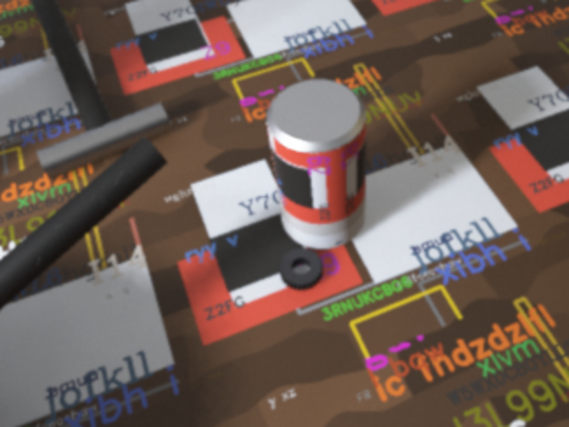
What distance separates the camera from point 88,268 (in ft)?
1.736

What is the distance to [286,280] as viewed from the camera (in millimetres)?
497

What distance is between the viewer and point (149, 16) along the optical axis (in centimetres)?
70.7

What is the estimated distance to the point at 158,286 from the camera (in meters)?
0.515

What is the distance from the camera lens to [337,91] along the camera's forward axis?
446 millimetres

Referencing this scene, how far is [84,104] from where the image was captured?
0.600 meters

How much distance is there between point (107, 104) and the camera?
63.3 cm

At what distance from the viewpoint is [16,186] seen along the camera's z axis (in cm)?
58.4

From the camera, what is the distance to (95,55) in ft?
2.220
